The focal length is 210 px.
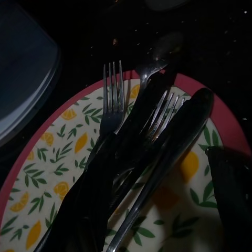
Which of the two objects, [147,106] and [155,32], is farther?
[155,32]

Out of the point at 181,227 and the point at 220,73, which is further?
the point at 220,73

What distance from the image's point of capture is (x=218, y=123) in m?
0.109

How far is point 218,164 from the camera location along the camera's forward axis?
8.7cm

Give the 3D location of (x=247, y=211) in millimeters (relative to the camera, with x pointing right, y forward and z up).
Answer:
(37, 62, -26)

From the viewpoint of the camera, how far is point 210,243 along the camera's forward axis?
0.091 m

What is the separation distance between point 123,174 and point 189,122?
4.7cm

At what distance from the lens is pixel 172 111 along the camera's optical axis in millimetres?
134

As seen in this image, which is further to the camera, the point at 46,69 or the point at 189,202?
the point at 46,69

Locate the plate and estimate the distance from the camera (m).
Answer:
(51, 172), 0.193 m

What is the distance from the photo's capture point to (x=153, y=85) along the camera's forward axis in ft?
0.476

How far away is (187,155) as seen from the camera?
11.6cm

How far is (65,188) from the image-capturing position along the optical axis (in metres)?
0.172

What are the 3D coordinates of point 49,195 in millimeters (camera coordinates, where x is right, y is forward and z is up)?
(-61, 178, -56)

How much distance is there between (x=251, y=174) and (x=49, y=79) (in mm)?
282

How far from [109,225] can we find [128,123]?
61mm

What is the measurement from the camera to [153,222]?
11.1 centimetres

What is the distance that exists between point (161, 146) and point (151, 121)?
0.022 meters
